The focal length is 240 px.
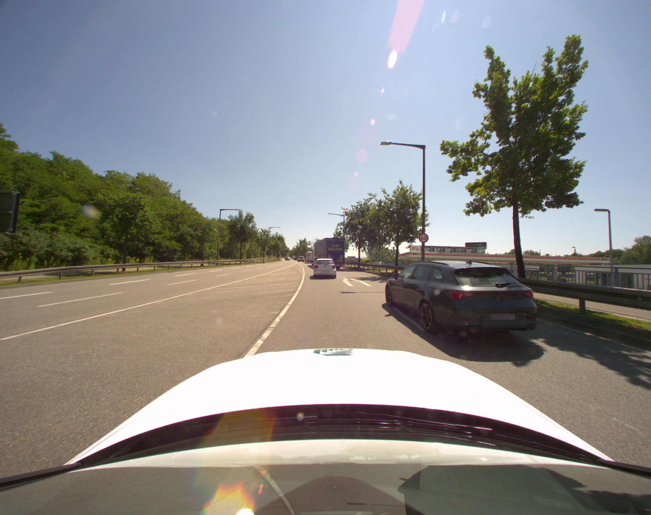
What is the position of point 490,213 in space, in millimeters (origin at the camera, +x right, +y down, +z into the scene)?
(6438, -1669, 9767)

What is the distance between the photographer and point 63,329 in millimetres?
5182

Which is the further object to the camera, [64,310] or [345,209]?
[345,209]

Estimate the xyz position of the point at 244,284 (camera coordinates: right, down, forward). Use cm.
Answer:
(-482, 159, 1372)

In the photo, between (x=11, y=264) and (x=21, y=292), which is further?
(x=11, y=264)

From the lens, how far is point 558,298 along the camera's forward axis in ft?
28.9

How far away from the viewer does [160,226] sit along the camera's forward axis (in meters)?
32.2

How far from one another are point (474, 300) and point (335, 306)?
14.0ft

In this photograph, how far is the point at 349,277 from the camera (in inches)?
720

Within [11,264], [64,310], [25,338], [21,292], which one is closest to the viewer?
[25,338]

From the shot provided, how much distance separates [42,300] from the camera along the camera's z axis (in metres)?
9.03

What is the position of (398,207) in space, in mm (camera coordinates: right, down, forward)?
(5610, -3950, 19920)

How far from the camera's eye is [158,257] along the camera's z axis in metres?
32.2

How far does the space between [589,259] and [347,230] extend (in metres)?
37.8

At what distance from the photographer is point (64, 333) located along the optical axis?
4.93m

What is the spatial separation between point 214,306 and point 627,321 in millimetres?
10370

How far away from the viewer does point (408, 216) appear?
18.0m

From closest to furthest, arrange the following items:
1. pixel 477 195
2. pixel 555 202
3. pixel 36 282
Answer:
pixel 555 202 → pixel 477 195 → pixel 36 282

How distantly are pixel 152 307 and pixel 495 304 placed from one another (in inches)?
352

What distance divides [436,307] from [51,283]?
2023cm

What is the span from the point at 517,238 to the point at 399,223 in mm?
10798

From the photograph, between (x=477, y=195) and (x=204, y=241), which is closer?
(x=477, y=195)

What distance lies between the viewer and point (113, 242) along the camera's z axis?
27537mm
